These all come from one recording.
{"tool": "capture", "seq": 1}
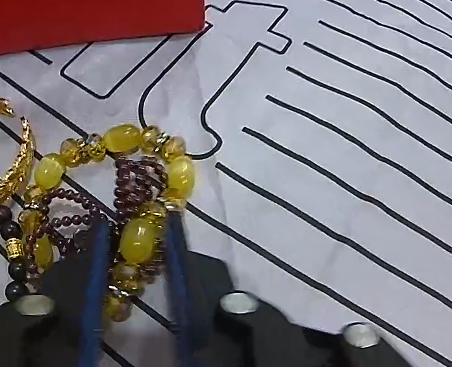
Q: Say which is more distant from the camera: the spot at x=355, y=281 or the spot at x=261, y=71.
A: the spot at x=261, y=71
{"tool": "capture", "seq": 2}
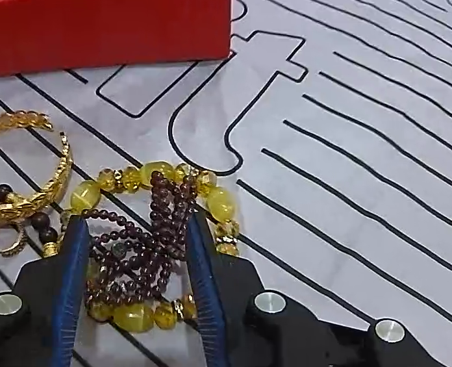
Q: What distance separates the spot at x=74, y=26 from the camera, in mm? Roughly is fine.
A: 166 mm
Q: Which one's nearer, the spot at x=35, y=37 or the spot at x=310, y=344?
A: the spot at x=310, y=344
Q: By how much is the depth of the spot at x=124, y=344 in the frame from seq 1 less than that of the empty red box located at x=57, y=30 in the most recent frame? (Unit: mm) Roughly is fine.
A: 47 mm
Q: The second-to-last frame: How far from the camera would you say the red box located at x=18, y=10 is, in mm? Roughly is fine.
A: 145 mm
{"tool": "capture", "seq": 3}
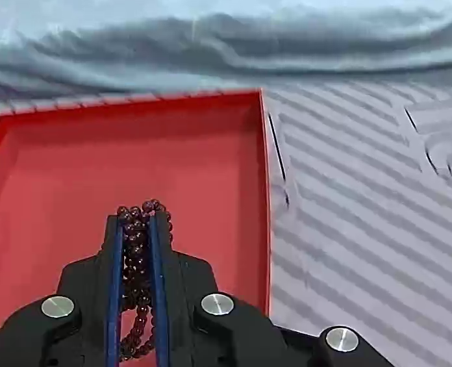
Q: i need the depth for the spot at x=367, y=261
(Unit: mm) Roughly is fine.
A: 263 mm
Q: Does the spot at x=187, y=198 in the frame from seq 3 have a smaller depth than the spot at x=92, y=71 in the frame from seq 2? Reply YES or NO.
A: NO
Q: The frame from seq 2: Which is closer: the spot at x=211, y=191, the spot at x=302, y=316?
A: the spot at x=302, y=316
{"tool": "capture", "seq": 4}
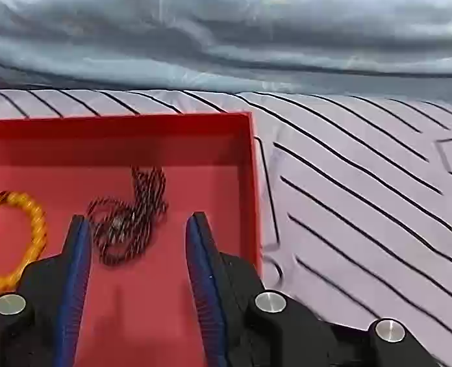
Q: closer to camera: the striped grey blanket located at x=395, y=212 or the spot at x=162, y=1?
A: the striped grey blanket located at x=395, y=212
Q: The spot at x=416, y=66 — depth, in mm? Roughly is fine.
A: 340 mm
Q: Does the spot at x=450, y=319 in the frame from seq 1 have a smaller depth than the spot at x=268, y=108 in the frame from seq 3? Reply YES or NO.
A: YES
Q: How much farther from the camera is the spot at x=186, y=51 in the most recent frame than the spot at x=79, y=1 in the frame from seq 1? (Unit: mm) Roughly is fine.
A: 203 mm
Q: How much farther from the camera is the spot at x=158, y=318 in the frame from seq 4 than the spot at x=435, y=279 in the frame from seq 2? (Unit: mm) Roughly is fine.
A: 56 mm
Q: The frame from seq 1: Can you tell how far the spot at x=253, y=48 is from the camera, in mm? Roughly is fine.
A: 174 mm
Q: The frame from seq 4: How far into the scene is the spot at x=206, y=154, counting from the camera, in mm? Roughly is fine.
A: 238 mm
